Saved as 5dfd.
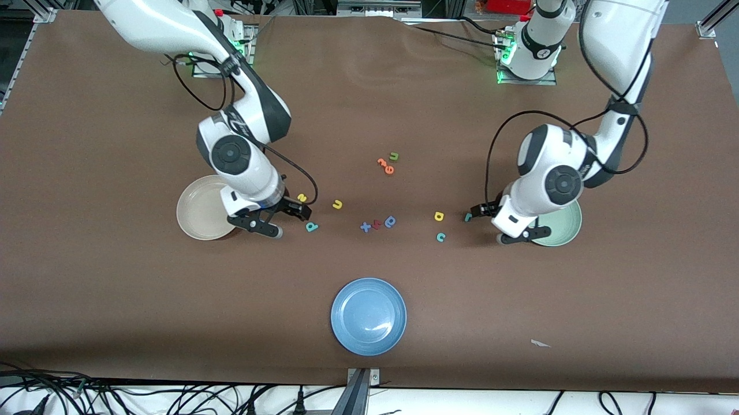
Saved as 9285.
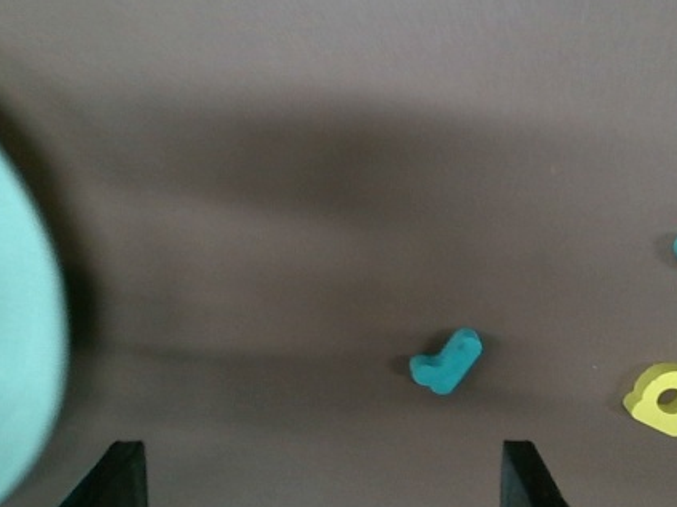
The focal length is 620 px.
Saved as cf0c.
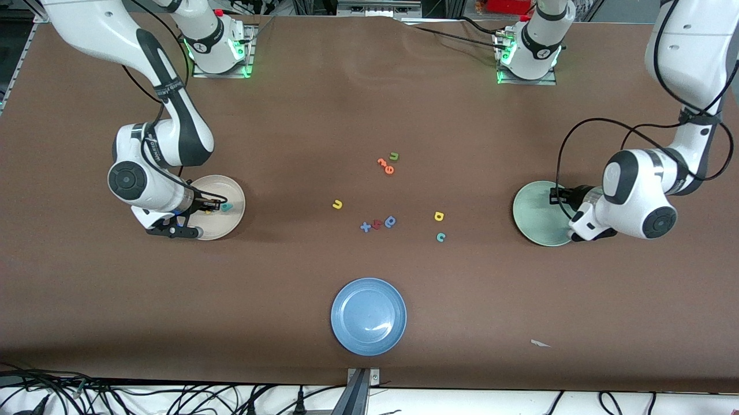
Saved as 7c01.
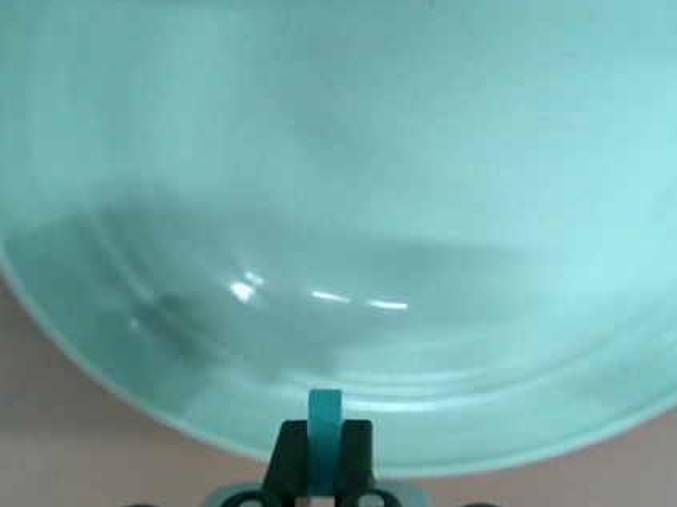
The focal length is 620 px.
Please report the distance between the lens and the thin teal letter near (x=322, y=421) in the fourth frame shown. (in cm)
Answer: 15.3
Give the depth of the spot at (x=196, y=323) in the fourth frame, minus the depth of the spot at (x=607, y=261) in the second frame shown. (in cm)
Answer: -3.6
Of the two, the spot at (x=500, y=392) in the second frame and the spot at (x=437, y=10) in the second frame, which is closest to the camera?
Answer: spot at (x=437, y=10) in the second frame
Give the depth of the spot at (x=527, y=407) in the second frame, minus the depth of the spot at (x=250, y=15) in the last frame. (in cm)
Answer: 10.5
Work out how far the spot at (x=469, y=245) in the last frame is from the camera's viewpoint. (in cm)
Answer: 16.4
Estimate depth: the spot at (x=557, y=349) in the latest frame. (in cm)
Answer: 18.6
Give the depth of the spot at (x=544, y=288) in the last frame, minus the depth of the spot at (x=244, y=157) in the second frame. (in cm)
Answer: -2.7
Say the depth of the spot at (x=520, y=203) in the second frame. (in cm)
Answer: 20.5
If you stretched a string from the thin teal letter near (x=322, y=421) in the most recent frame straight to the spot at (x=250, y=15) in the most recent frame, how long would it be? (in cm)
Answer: 9.5
